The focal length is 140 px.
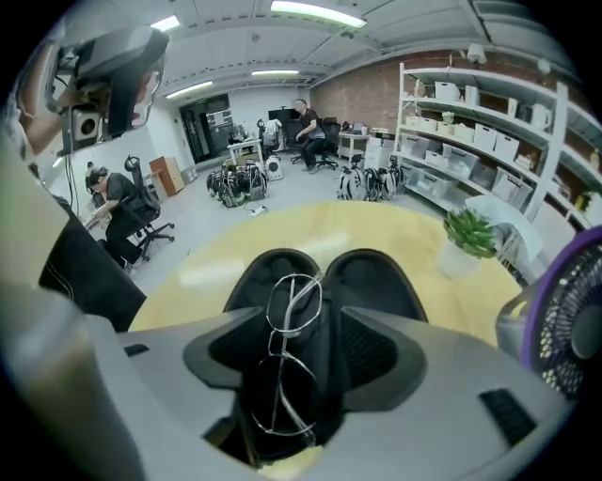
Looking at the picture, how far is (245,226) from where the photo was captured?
0.790 ft

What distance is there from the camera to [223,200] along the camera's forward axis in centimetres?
177.4

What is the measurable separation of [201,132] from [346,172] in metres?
5.84

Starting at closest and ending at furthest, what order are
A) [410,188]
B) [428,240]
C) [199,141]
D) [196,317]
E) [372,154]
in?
[196,317] → [428,240] → [410,188] → [372,154] → [199,141]

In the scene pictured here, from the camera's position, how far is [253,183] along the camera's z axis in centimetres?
177.9

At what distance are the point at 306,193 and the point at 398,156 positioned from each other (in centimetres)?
158.1

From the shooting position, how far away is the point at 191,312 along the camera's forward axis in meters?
0.13

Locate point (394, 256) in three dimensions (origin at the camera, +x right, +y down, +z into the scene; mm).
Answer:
(124, 24, 166)

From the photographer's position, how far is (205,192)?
98.53 inches

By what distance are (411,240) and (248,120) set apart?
605.0 centimetres

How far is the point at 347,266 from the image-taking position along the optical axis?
12.1 cm

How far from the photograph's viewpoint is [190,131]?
3.76m

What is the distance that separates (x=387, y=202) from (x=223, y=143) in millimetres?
5738

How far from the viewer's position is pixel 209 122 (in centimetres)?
380.5

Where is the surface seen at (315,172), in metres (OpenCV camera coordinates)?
(0.311, -1.350, 2.769)

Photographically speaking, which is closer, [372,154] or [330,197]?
[330,197]

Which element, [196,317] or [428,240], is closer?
[196,317]

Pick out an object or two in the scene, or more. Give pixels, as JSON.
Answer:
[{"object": "case", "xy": [376, 281]}]
